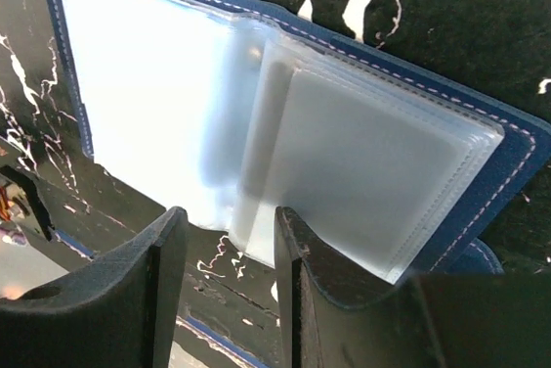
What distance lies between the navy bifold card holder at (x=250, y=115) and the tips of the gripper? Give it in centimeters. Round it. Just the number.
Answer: 4
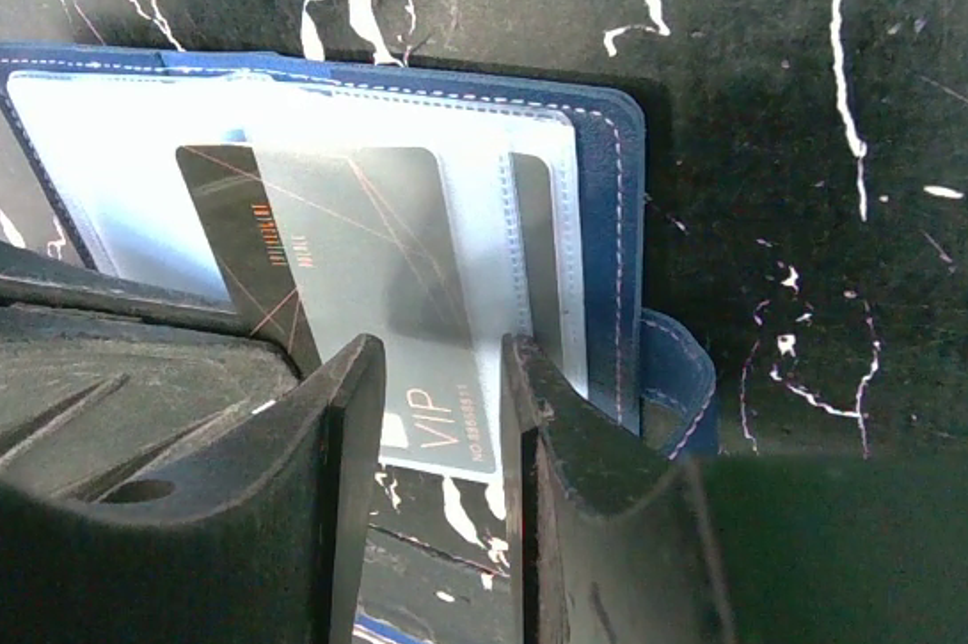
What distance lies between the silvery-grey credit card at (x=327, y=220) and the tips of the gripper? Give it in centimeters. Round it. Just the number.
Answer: 3
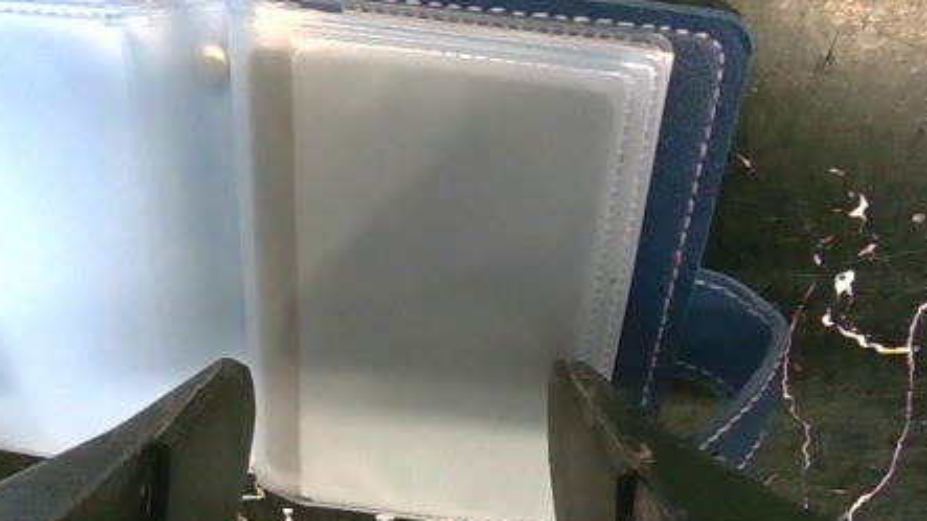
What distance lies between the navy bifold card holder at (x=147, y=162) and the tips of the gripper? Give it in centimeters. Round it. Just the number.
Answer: 5
